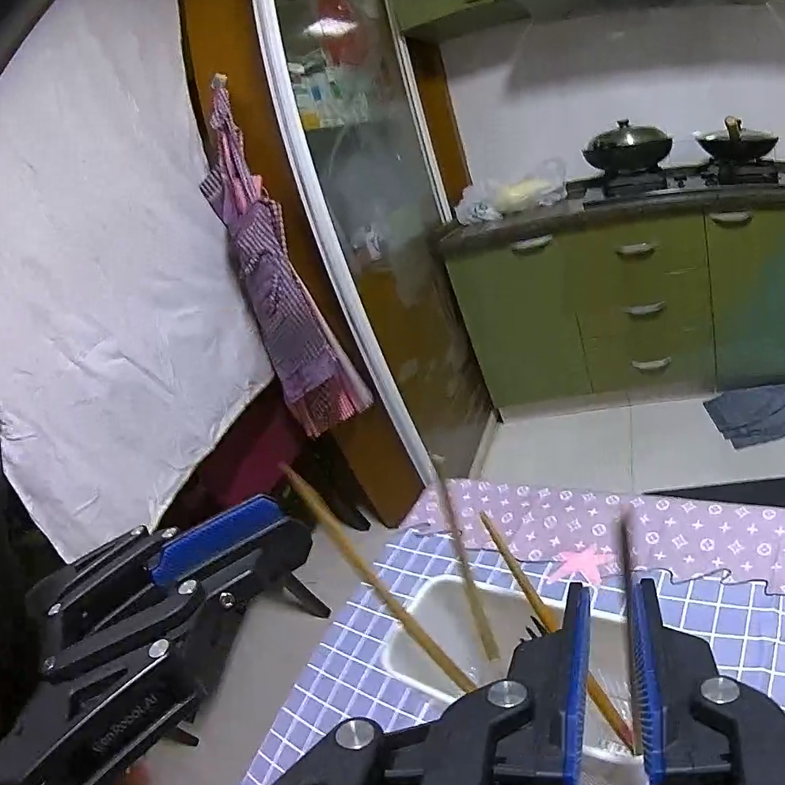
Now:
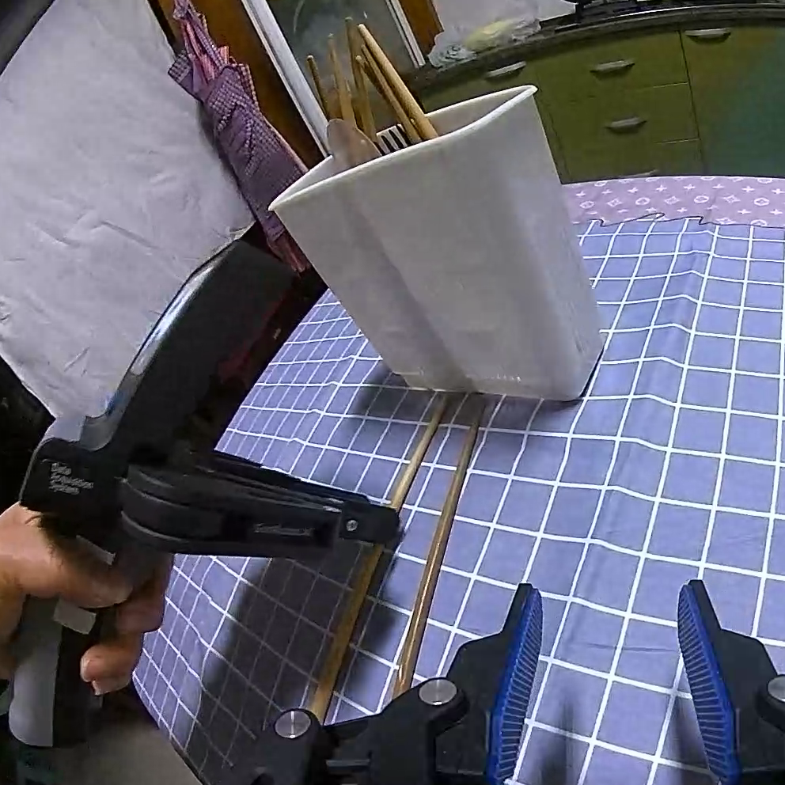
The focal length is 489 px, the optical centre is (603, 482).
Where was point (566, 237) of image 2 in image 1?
hidden
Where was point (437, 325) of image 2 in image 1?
hidden
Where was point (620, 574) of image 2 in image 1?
out of view
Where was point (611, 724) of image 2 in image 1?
out of view
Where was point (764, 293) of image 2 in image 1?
out of view
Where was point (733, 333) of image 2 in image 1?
out of view
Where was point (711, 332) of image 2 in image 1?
hidden
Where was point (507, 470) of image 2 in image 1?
out of view
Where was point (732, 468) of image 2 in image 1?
out of view
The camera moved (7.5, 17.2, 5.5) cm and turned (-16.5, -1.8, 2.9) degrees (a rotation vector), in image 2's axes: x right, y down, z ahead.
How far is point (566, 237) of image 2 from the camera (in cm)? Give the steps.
Same point in image 1: hidden, so can't triangulate
Depth ≈ 20.8 cm
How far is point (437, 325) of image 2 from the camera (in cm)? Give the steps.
Same point in image 1: hidden, so can't triangulate
Depth ≈ 23.2 cm
